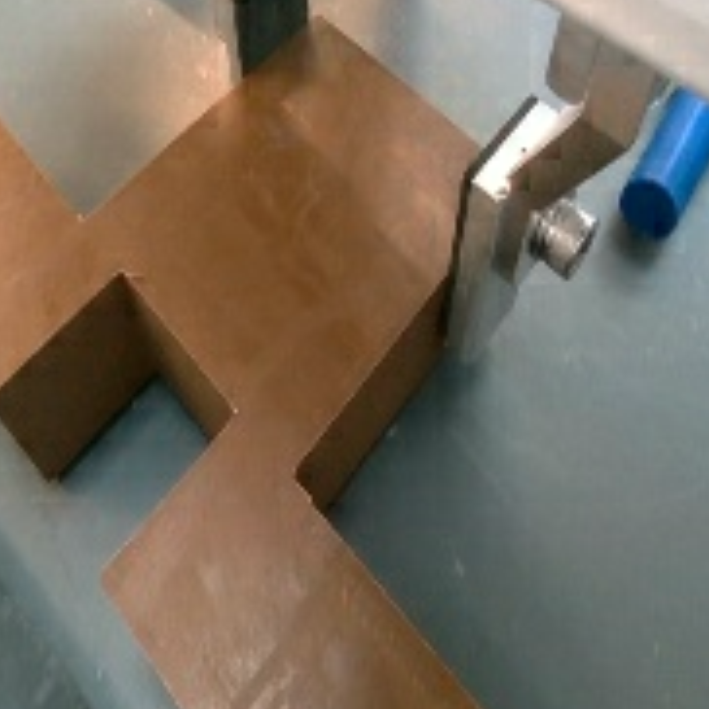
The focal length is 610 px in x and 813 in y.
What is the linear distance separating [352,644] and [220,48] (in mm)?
148

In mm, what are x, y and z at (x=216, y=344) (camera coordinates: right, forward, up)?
(-27, 119, 1)

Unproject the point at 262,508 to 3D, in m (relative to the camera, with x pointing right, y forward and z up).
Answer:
(-0.016, 0.107, -0.020)

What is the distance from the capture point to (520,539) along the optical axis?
0.443ft

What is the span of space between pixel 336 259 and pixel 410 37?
3.74 inches

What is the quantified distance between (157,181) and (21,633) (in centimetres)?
7.8

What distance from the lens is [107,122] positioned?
0.583 ft

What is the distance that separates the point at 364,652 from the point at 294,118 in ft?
0.301

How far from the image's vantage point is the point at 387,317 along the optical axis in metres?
0.123

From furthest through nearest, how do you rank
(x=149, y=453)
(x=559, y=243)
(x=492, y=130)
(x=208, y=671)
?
(x=492, y=130) > (x=149, y=453) > (x=559, y=243) > (x=208, y=671)

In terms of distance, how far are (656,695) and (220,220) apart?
116mm

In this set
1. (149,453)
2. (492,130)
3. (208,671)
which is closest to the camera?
(208,671)

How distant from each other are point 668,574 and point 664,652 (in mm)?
13

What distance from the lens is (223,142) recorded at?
0.140m

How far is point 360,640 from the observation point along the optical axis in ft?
0.324

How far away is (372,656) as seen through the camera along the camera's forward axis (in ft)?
0.321

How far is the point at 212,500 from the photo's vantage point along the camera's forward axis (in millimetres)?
107

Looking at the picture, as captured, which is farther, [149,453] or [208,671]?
[149,453]

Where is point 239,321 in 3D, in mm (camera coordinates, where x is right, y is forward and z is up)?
(-23, 121, 5)

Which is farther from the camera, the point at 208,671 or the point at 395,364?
the point at 395,364

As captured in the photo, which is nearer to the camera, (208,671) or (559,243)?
(208,671)

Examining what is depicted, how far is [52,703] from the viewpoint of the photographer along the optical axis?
11.7 cm

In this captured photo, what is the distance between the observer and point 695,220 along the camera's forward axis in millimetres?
171
